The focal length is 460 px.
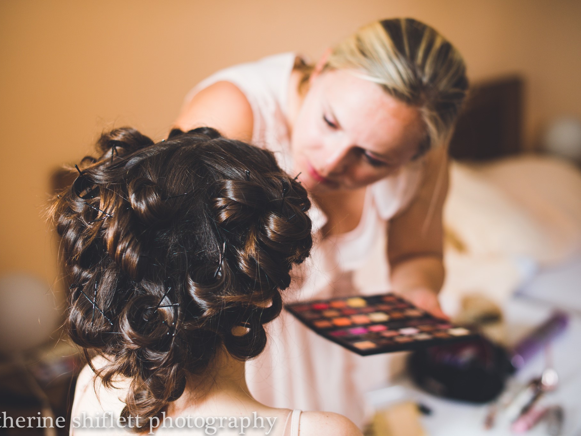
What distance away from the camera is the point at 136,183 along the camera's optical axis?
46cm

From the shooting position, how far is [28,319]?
1025 millimetres

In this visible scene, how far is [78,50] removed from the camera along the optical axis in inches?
42.6

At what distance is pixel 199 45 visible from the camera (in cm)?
126

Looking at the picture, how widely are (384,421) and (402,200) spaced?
52 cm

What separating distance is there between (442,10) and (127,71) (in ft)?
4.63

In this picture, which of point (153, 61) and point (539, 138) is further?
point (539, 138)

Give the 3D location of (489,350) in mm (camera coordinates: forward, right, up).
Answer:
(1229, 525, -348)

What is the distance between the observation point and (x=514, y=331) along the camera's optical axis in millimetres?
1521

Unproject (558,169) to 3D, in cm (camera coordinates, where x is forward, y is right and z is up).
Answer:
(219, 126, 23)

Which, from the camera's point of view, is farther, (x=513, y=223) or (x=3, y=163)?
(x=513, y=223)

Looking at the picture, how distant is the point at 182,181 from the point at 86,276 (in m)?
0.14

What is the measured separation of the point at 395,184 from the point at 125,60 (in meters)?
0.73

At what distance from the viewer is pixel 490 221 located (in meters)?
1.72

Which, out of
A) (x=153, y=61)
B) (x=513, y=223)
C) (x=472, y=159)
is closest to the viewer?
(x=153, y=61)

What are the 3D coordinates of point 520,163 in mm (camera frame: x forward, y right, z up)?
(2225, 1097, 260)

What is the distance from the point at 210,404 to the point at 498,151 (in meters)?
2.47

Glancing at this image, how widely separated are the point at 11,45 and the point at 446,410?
1.35 m

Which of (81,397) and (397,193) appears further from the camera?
(397,193)

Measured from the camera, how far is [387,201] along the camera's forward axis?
1043mm

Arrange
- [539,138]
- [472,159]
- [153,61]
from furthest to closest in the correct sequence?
1. [539,138]
2. [472,159]
3. [153,61]

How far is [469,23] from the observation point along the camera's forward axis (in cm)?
213

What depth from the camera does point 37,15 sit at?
1.01 m
